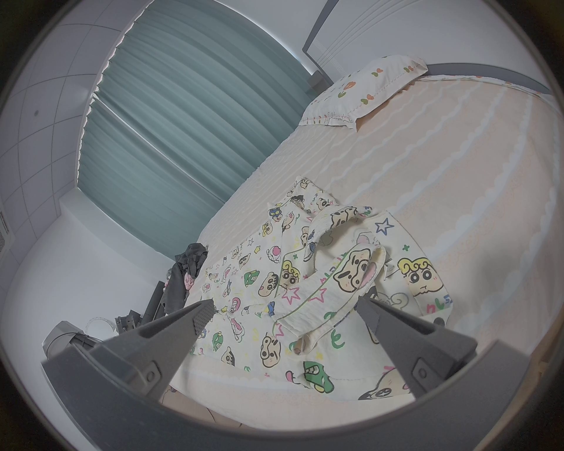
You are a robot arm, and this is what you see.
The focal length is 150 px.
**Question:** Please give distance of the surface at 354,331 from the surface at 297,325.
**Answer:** 6 cm

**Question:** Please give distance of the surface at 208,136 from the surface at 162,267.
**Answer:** 224 cm

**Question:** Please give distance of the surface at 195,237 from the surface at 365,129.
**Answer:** 237 cm

